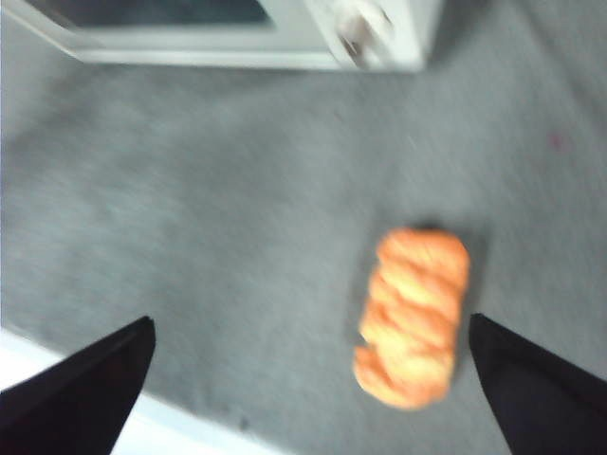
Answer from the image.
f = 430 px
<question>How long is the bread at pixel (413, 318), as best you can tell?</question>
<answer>approximately 0.111 m</answer>
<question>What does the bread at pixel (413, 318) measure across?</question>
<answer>approximately 0.059 m</answer>
